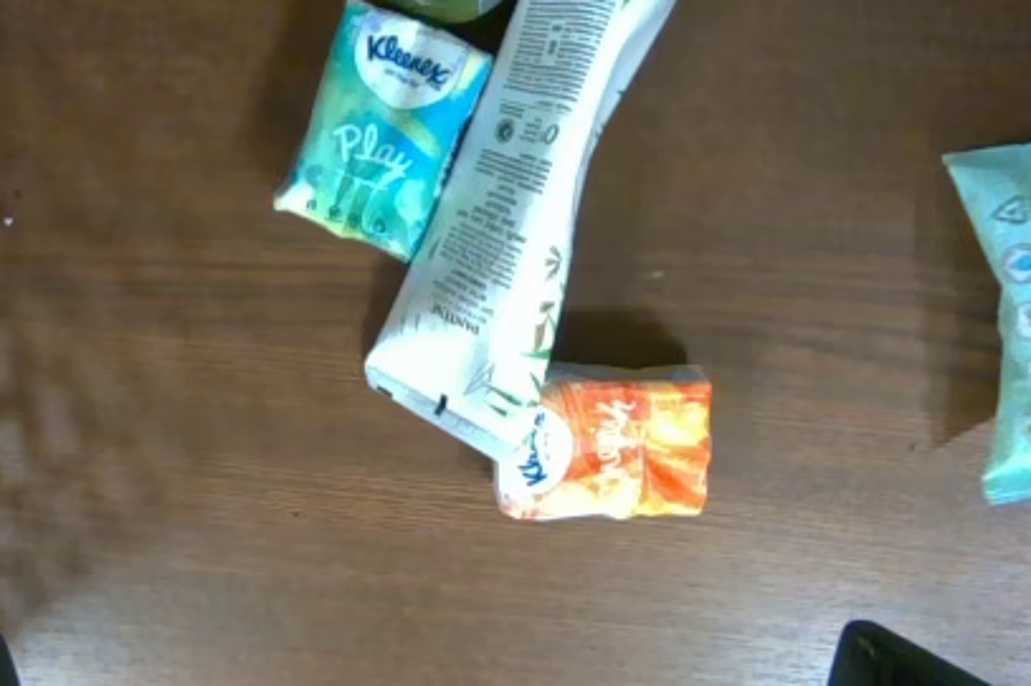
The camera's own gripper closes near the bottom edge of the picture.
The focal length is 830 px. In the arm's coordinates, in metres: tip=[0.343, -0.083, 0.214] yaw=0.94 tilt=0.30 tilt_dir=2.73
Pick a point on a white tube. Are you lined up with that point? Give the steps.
White tube: pixel (459, 358)
Spot straight below the gripper: (466, 395)
Error right in the picture ≈ -0.003 m
Error up in the picture ≈ 0.013 m
Picture right, in the arm's axes = (cos(yaw), sin(yaw)) = (cos(0.94), sin(0.94)) = (0.590, 0.808)
Picture up, in the arm's axes = (-sin(yaw), cos(yaw)) = (-0.808, 0.590)
Move = error right × picture right + error up × picture up = -0.003 × (0.590, 0.808) + 0.013 × (-0.808, 0.590) = (-0.012, 0.005) m
New position = tip + move = (0.343, -0.083) + (-0.012, 0.005) = (0.331, -0.078) m
Length of the move = √((-0.012)² + 0.005²) = 0.013 m
Lined up (within 0.02 m)? 0.013 < 0.02, so yes
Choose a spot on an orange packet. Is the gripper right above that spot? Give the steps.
Orange packet: pixel (611, 459)
Spot straight below the gripper: (466, 395)
Error right in the picture ≈ 0.052 m
Error up in the picture ≈ -0.024 m
Picture right, in the arm's axes = (cos(yaw), sin(yaw)) = (cos(0.94), sin(0.94)) = (0.590, 0.808)
Picture up, in the arm's axes = (-sin(yaw), cos(yaw)) = (-0.808, 0.590)
Move = error right × picture right + error up × picture up = 0.052 × (0.590, 0.808) + (-0.024) × (-0.808, 0.590) = (0.050, 0.028) m
New position = tip + move = (0.343, -0.083) + (0.050, 0.028) = (0.393, -0.055) m
Length of the move = √(0.050² + 0.028²) = 0.057 m
Lined up (within 0.02 m)? 0.057 ≥ 0.02, so no
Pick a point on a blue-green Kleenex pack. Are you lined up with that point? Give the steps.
Blue-green Kleenex pack: pixel (404, 82)
Spot straight below the gripper: (466, 395)
Error right in the picture ≈ -0.022 m
Error up in the picture ≈ 0.103 m
Picture right, in the arm's axes = (cos(yaw), sin(yaw)) = (cos(0.94), sin(0.94)) = (0.590, 0.808)
Picture up, in the arm's axes = (-sin(yaw), cos(yaw)) = (-0.808, 0.590)
Move = error right × picture right + error up × picture up = -0.022 × (0.590, 0.808) + 0.103 × (-0.808, 0.590) = (-0.096, 0.043) m
New position = tip + move = (0.343, -0.083) + (-0.096, 0.043) = (0.247, -0.040) m
Length of the move = √((-0.096)² + 0.043²) = 0.105 m
Lined up (within 0.02 m)? 0.105 ≥ 0.02, so no
